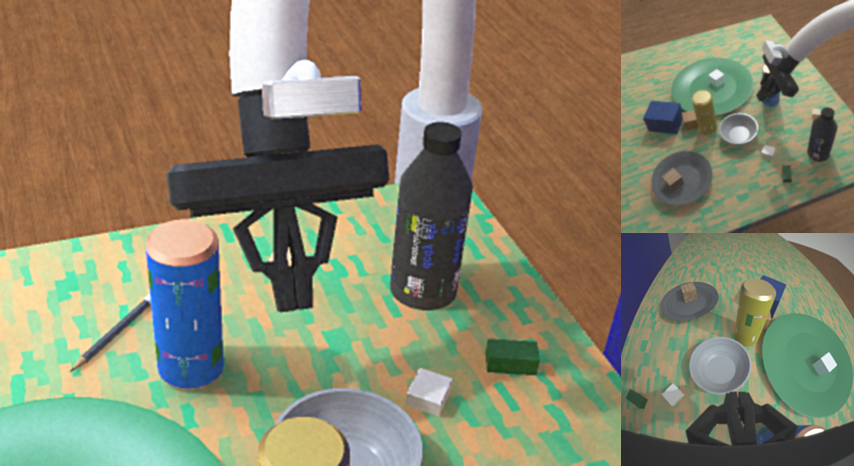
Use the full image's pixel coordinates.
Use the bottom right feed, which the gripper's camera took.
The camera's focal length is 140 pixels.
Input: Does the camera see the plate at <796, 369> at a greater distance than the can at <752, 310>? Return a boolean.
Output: true
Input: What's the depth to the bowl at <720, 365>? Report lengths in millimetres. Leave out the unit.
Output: 257
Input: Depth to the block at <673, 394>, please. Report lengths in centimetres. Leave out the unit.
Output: 21.0
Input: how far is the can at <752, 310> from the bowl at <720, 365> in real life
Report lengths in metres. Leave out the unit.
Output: 0.122
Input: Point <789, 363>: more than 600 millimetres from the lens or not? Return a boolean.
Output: false
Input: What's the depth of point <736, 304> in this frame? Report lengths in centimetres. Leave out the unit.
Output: 34.7
